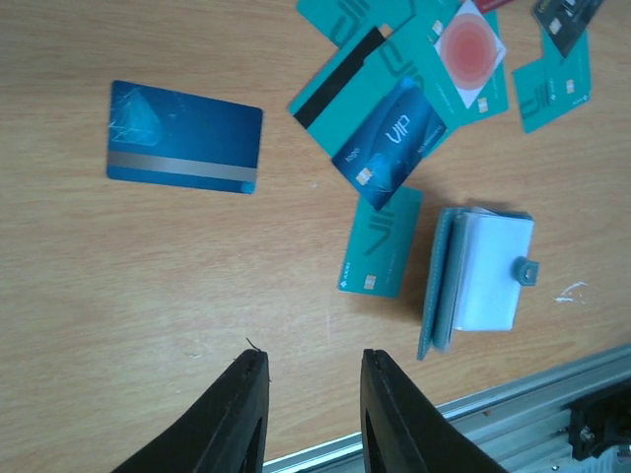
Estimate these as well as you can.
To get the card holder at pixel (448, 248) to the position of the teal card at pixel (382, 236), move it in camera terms 4.2 cm to the left, 0.9 cm up and 2.2 cm forward.
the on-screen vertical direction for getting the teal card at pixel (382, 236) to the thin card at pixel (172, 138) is up
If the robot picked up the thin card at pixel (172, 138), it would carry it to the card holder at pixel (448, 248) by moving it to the right in the frame.
